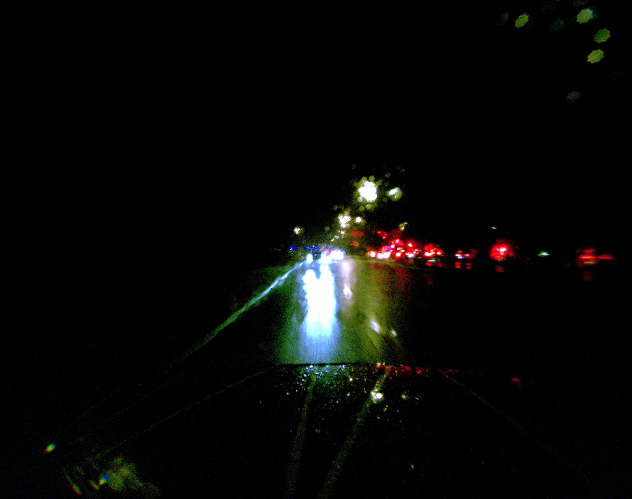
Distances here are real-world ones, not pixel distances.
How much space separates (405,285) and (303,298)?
5074 millimetres

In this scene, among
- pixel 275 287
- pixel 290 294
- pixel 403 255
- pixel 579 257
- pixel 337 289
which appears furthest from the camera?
pixel 403 255

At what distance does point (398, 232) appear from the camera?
199 feet

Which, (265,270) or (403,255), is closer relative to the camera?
(265,270)

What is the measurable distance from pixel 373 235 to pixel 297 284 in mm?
43557

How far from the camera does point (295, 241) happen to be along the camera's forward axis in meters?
61.0

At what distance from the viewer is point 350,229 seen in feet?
174

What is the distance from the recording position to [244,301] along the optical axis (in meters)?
6.93

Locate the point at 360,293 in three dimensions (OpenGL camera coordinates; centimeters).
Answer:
(168, -164, -872)

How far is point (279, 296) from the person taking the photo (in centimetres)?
852

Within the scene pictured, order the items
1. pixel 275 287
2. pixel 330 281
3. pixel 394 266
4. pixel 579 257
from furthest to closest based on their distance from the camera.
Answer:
pixel 394 266 > pixel 579 257 > pixel 330 281 > pixel 275 287

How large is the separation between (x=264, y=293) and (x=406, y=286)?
20.6ft

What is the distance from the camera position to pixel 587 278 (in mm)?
11060

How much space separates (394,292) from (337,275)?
7.04 metres

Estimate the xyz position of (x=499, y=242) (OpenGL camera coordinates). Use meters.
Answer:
(43.98, 2.41, -53.39)

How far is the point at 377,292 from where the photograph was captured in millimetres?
8746

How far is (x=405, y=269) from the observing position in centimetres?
1889

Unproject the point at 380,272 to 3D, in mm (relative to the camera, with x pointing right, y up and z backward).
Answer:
(4900, -1555, -17319)

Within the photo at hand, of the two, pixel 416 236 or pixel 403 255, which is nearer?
pixel 403 255

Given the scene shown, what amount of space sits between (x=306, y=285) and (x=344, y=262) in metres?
23.3

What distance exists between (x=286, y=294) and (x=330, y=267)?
595 inches

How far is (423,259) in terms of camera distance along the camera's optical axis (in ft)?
96.7

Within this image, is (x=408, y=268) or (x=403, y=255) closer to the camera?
(x=408, y=268)
